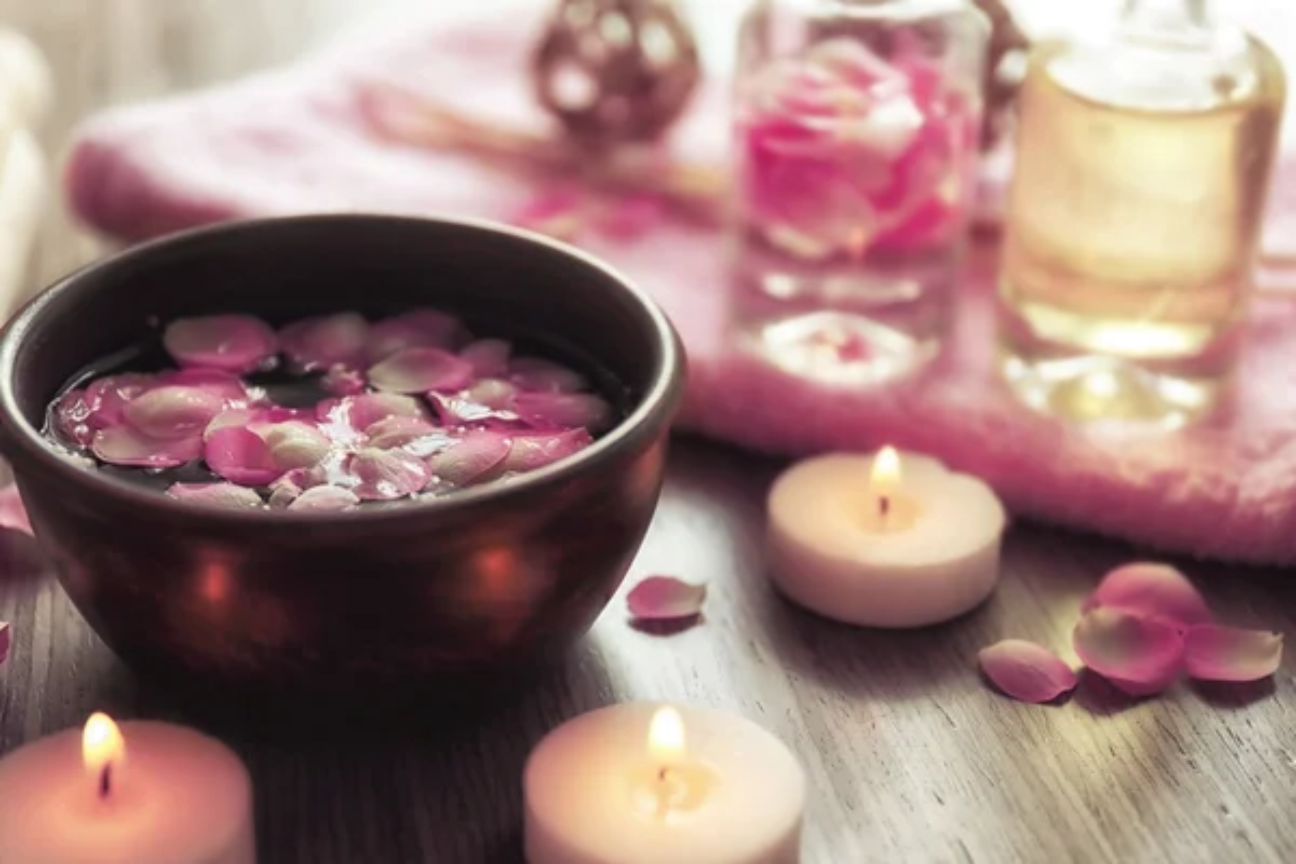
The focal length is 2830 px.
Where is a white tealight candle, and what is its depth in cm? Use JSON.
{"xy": [884, 538], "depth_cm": 48.0}
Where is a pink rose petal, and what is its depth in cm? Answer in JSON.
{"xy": [1152, 595], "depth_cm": 47.8}
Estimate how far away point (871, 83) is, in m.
0.533
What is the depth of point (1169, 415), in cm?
51.8
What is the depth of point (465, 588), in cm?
41.3
